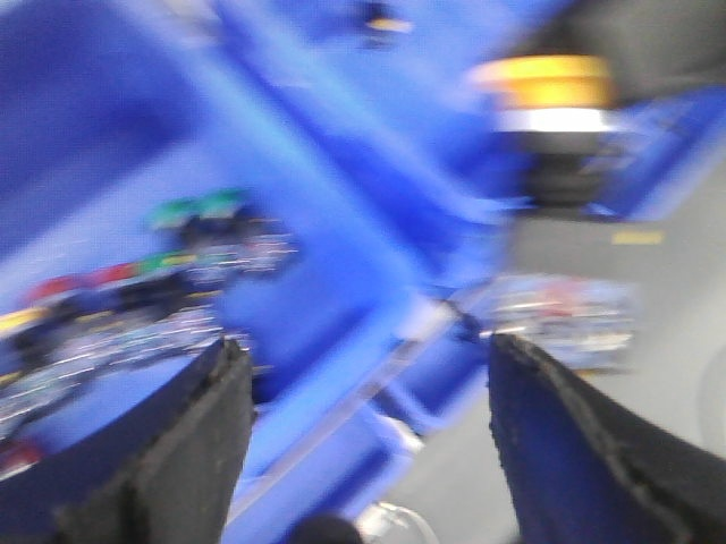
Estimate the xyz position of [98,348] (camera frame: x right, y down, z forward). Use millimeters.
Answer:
(-191, 72, 405)

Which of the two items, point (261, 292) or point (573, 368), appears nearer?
point (573, 368)

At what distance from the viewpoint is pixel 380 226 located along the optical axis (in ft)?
1.034

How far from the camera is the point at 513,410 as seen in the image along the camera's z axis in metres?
0.101

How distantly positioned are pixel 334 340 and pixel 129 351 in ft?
0.491

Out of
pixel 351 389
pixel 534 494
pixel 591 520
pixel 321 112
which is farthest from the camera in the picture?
pixel 321 112

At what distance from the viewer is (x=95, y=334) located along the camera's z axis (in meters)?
0.408

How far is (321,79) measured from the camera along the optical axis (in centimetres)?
35.7

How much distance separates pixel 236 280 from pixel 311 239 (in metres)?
0.071

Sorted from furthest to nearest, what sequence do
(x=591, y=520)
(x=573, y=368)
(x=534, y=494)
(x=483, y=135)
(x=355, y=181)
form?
(x=483, y=135) > (x=355, y=181) > (x=573, y=368) > (x=534, y=494) > (x=591, y=520)

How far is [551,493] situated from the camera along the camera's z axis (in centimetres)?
8.5

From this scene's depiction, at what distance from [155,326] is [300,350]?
0.354 ft

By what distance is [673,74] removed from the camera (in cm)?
18.7

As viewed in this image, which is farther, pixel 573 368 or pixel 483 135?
pixel 483 135

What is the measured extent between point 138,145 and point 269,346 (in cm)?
21.5

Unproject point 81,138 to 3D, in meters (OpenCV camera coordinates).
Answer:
(-0.235, -0.091, 0.469)

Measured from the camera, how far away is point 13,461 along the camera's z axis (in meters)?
0.380

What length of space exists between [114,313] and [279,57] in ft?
0.727

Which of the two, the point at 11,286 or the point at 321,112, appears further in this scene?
the point at 11,286

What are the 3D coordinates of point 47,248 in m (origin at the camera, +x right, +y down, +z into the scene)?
(-0.255, 0.000, 0.454)

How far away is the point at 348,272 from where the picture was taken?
401mm

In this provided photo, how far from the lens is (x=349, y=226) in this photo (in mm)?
332

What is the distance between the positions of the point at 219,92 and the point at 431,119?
0.229 metres
